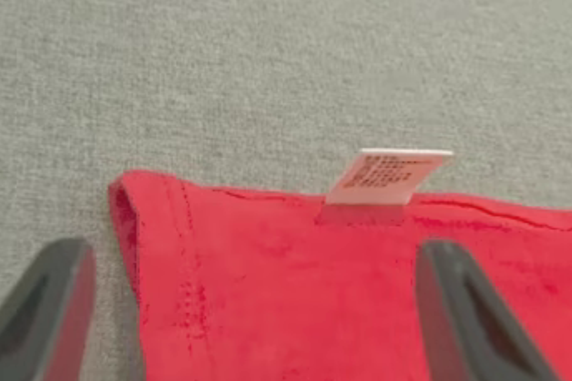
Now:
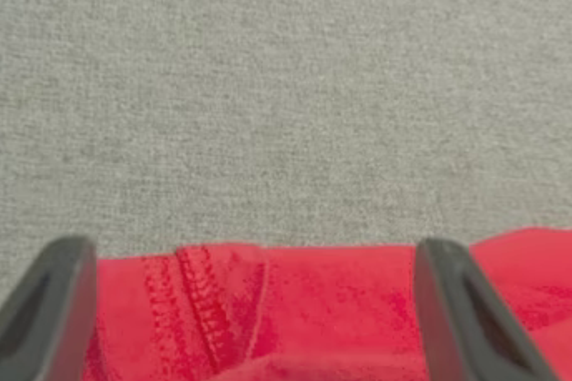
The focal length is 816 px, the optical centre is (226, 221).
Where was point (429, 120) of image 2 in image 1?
hidden
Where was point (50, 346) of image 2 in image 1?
on the gripper
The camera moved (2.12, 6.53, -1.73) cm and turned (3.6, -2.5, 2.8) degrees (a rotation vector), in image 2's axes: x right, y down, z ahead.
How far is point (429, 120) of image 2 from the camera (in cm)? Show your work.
Match in image 1: hidden, so can't triangulate
Estimated depth ≈ 23.9 cm
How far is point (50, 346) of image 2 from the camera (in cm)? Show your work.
Match in image 1: it moves with the camera, so can't triangulate
Estimated depth ≈ 8.9 cm
